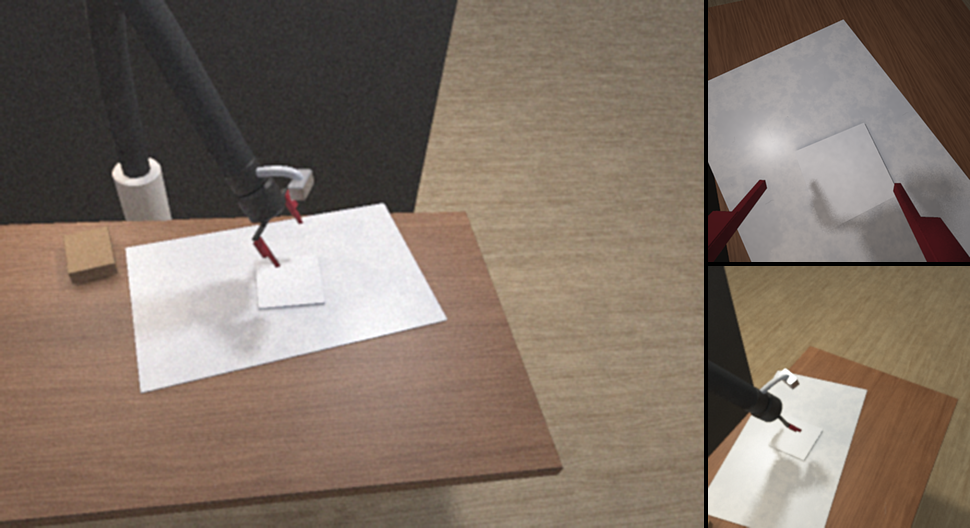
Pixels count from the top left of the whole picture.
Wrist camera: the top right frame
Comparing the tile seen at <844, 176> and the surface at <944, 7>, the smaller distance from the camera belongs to the tile seen at <844, 176>.
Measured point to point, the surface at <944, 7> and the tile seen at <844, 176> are 39 centimetres apart.
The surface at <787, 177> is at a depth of 18 centimetres.
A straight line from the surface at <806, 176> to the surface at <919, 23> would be 35 centimetres long.
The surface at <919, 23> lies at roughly 26 centimetres from the camera.
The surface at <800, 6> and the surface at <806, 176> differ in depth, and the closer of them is the surface at <806, 176>.
